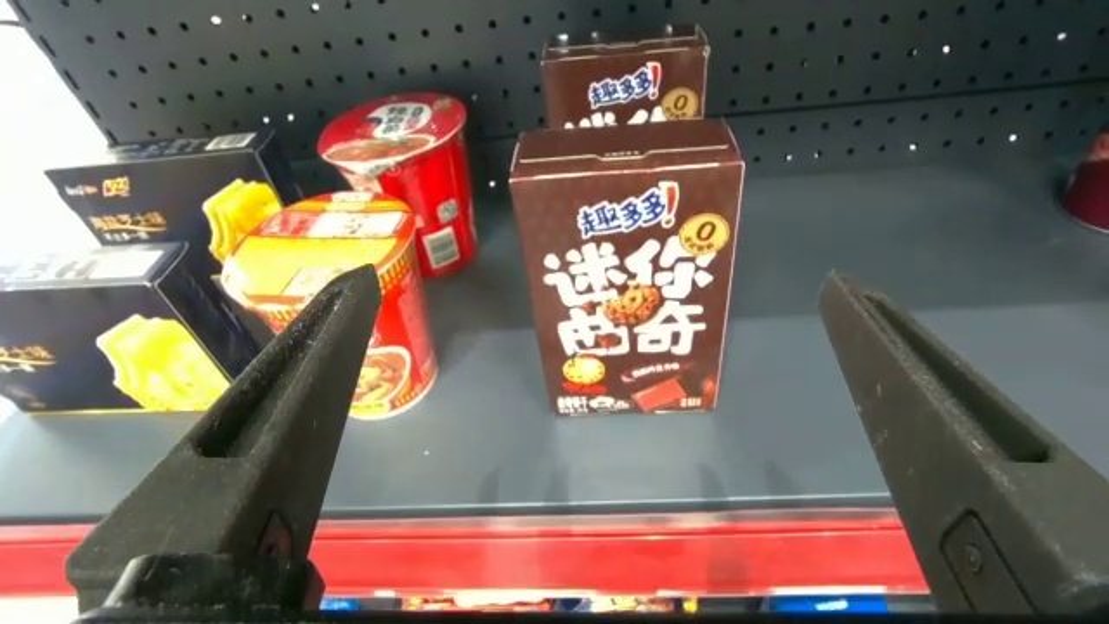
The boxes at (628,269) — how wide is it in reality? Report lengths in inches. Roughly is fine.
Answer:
3 in
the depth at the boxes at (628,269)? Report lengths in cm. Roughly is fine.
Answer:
25 cm
